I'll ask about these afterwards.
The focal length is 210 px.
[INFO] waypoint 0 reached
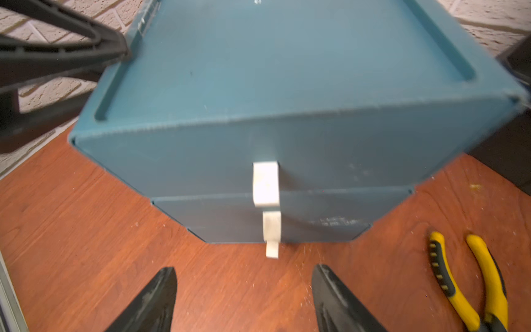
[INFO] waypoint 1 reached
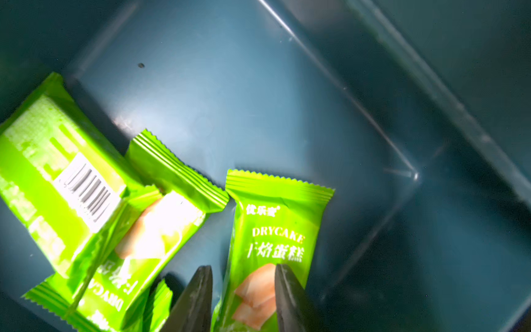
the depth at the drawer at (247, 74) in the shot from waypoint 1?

0.113 m

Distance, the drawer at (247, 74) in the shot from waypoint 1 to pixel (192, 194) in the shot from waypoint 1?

0.067 m

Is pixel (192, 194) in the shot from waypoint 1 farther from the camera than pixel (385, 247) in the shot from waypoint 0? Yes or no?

no

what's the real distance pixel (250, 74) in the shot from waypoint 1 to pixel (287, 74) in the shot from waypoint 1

0.021 m

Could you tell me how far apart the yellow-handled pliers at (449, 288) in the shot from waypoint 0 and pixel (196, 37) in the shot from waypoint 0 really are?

0.322 m

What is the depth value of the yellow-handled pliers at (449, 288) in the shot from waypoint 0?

0.234 m

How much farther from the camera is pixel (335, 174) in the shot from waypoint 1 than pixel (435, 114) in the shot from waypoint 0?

0.041 m

